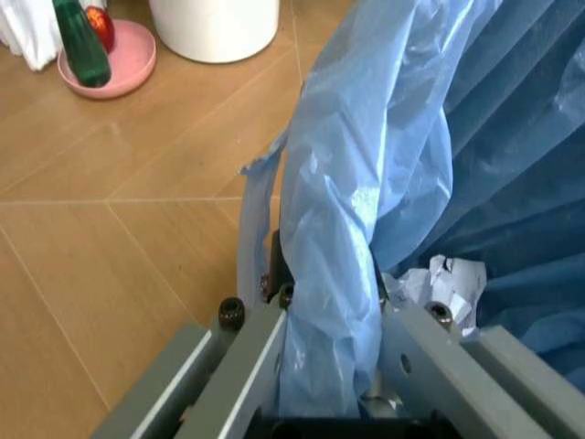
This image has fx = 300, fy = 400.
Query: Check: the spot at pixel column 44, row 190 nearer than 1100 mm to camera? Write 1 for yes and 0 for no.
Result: 1
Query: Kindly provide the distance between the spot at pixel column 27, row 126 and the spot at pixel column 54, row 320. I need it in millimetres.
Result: About 345 mm
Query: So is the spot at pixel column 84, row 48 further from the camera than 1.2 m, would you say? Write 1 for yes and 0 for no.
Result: 0
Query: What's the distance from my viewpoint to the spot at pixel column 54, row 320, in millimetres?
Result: About 427 mm
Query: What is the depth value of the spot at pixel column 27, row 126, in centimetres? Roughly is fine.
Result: About 58 cm
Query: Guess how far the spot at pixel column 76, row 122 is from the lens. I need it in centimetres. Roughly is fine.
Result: About 60 cm
